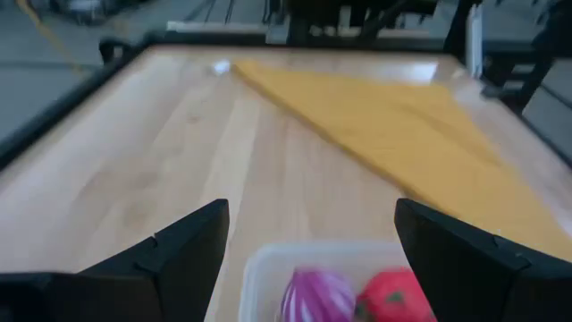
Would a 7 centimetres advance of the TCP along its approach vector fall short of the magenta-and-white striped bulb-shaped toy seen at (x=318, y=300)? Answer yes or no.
no
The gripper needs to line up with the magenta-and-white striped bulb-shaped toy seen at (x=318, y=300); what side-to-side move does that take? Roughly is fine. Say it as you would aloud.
one centimetre to the right
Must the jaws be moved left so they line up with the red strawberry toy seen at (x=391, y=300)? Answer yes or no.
no
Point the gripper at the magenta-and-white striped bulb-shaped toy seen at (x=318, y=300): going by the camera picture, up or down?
down
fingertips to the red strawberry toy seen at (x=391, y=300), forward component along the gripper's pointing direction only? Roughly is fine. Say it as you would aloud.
six centimetres
